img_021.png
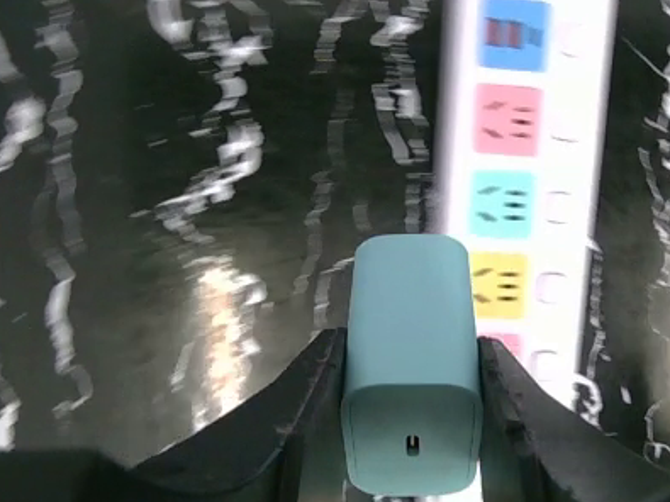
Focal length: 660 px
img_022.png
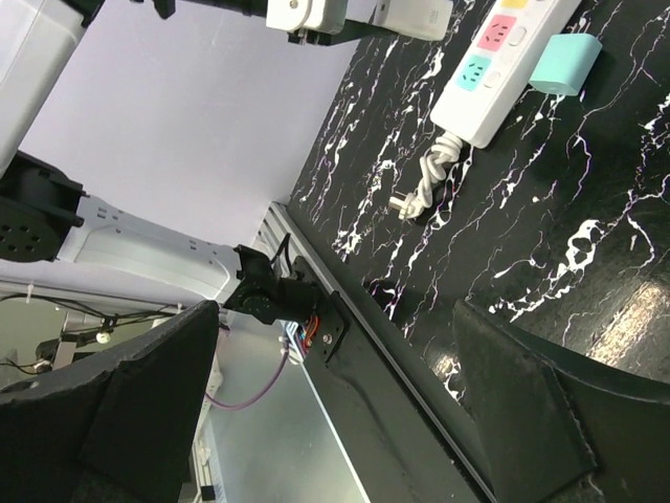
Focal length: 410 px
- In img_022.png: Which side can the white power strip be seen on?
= right
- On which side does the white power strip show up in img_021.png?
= right
